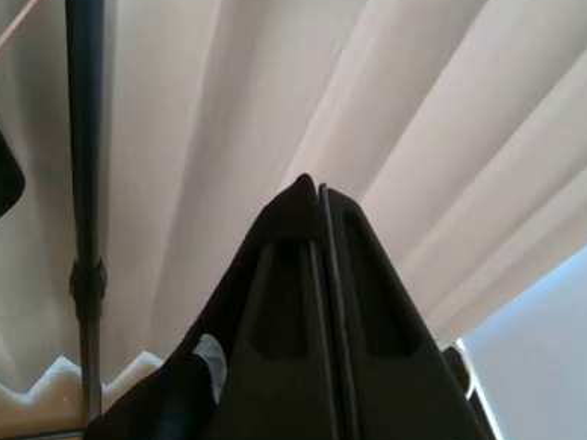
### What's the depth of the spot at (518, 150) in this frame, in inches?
Seen from the camera, the spot at (518, 150) lies at a depth of 30.7 in.

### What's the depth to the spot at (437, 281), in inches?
Relative to the camera, the spot at (437, 281) sits at a depth of 44.1 in.

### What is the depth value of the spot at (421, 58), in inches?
The spot at (421, 58) appears at a camera distance of 23.6 in.

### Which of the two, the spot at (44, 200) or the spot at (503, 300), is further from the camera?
Of the spot at (44, 200) and the spot at (503, 300), the one farther from the camera is the spot at (503, 300).

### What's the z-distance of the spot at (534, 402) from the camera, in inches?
The camera sees the spot at (534, 402) at a depth of 47.6 in.

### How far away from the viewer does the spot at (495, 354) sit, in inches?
The spot at (495, 354) is at a depth of 52.5 in.

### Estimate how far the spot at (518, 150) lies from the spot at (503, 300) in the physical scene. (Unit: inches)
The segment joining the spot at (503, 300) and the spot at (518, 150) has a length of 23.3 in.

